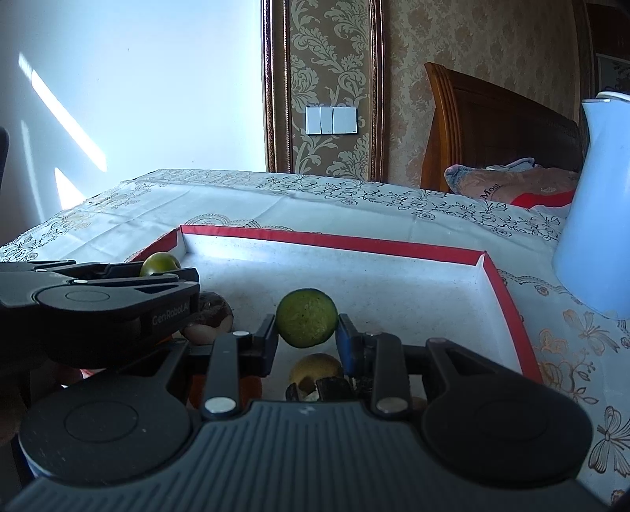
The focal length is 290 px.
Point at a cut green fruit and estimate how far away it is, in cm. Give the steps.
Pixel: (307, 313)
Opposite edges: (297, 290), (315, 345)
Size in the image = sqrt((315 - 297)^2 + (345 - 290)^2) = 58 px
Actual size ≈ 2.8 cm
Distance = focal length * actual size / size in the image = 290 * 2.8 / 58 = 14.0 cm
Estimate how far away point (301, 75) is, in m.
0.779
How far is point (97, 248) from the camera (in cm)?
33.5
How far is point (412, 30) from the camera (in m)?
0.847
